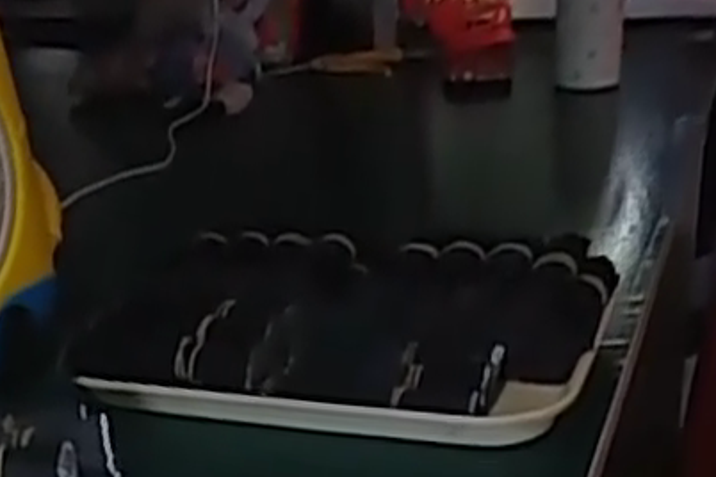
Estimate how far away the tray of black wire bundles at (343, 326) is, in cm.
69.4
